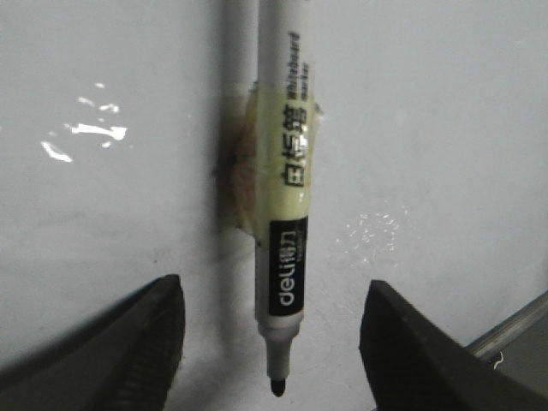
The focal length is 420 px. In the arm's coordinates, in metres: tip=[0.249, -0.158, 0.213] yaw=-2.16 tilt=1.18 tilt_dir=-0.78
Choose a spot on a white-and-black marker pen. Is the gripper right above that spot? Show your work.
White-and-black marker pen: at (284, 215)
Where the gripper would land: (269, 311)
Error right in the picture ≈ -0.007 m (measured in the arm's xy plane; from this camera angle, the point appears right of the landing spot)
Error up in the picture ≈ 0.017 m
Picture right, in the arm's axes = (cos(yaw), sin(yaw)) = (cos(-2.16), sin(-2.16)) = (-0.556, -0.831)
Picture up, in the arm's axes = (-sin(yaw), cos(yaw)) = (0.831, -0.556)
Move = error right * picture right + error up * picture up = -0.007 * (-0.556, -0.831) + 0.017 * (0.831, -0.556) = (0.018, -0.004) m
Goal = tip + move = (0.249, -0.158) + (0.018, -0.004) = (0.267, -0.162) m
Distance to move = sqrt(0.018^2 + (-0.004)^2) = 0.018 m
Lined up (within 0.02 m)? 0.018 < 0.02, so yes
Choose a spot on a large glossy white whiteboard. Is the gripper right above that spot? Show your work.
Large glossy white whiteboard: at (445, 112)
Where the gripper would land: (269, 311)
Error right in the picture ≈ 0.069 m
Error up in the picture ≈ 0.098 m
Picture right, in the arm's axes = (cos(yaw), sin(yaw)) = (cos(-2.16), sin(-2.16)) = (-0.556, -0.831)
Picture up, in the arm's axes = (-sin(yaw), cos(yaw)) = (0.831, -0.556)
Move = error right * picture right + error up * picture up = 0.069 * (-0.556, -0.831) + 0.098 * (0.831, -0.556) = (0.043, -0.112) m
Goal = tip + move = (0.249, -0.158) + (0.043, -0.112) = (0.292, -0.270) m
Distance to move = sqrt(0.043^2 + (-0.112)^2) = 0.120 m
Lined up (within 0.02 m)? 0.120 >= 0.02, so no
